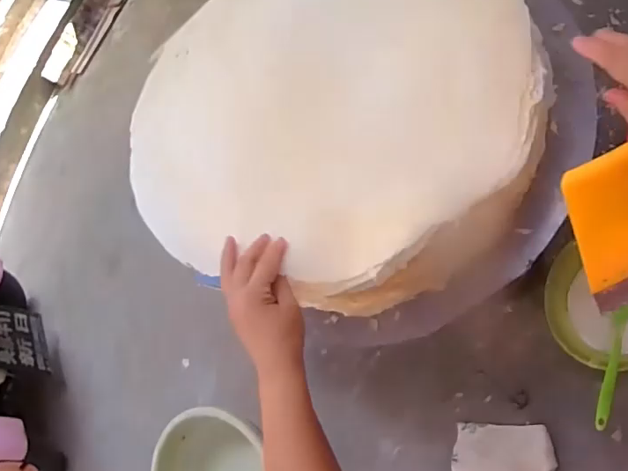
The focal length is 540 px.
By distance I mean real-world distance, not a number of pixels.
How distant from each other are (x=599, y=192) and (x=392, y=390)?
0.645 meters

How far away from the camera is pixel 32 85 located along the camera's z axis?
7.313 ft

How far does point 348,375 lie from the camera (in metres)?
0.978

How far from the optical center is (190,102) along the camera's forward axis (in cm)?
65.6

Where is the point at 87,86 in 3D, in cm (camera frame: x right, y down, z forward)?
(-98.1, -55.8, 207.1)

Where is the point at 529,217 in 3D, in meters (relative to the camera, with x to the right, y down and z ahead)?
(0.240, -0.018, 0.573)

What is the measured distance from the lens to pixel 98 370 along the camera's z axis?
139.0cm

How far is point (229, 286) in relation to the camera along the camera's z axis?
20.85 inches

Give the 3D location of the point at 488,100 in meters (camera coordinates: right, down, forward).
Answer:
(0.173, -0.135, 0.511)

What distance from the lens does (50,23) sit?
2.153 m

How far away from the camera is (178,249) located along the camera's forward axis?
60.7 centimetres

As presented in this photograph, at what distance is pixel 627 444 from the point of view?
0.677m

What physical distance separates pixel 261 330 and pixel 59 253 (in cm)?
148.9

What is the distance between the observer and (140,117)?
0.699m
